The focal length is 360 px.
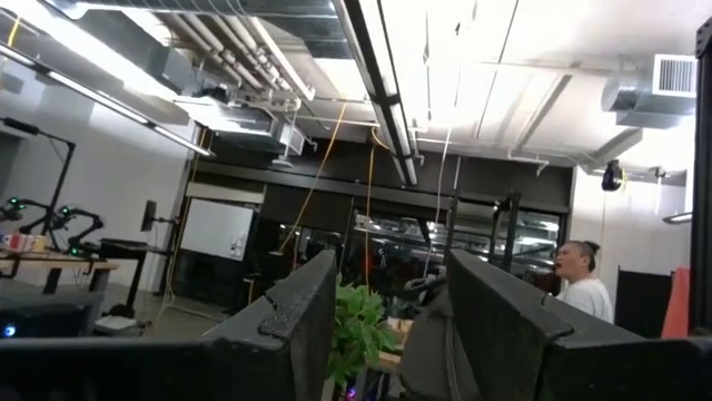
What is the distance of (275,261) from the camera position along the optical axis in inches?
204.66

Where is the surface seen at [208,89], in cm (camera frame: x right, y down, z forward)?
(-171.5, -130.0, 407.0)

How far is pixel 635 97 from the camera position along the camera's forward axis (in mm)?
2738

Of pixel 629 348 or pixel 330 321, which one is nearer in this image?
pixel 629 348

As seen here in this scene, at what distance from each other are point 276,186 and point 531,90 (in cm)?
369.4

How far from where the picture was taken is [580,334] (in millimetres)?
58

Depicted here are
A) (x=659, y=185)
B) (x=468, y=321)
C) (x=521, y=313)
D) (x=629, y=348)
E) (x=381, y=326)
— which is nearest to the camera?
(x=629, y=348)

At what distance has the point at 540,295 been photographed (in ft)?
0.241

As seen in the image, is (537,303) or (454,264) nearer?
(537,303)

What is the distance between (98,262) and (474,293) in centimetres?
390.8

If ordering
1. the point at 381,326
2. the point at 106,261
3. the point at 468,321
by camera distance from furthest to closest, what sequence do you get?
the point at 106,261 → the point at 381,326 → the point at 468,321

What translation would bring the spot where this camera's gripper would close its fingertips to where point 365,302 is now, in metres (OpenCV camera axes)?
(0.001, 0.162, 0.555)

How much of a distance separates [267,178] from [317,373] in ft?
18.773

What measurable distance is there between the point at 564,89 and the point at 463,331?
13.508 feet

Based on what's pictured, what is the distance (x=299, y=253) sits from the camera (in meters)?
5.217

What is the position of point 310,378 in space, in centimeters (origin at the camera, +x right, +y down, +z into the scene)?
(-1.0, 3.6, 7.3)

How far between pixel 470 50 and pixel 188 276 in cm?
474.1

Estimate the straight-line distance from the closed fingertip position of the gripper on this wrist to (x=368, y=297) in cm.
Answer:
58.7

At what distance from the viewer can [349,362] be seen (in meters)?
0.615

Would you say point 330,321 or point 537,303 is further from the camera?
point 330,321

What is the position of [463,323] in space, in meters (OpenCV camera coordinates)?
(0.027, 0.031, 0.092)

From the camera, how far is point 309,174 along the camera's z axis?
559.5cm

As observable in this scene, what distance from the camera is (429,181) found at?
5.392m

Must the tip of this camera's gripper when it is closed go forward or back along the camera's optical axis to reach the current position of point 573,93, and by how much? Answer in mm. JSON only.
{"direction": "forward", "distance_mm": 3440}

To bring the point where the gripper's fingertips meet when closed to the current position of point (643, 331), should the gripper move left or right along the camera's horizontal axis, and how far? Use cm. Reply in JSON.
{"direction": "right", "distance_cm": 295.5}

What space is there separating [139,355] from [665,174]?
19.288ft

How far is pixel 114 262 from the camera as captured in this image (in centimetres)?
341.4
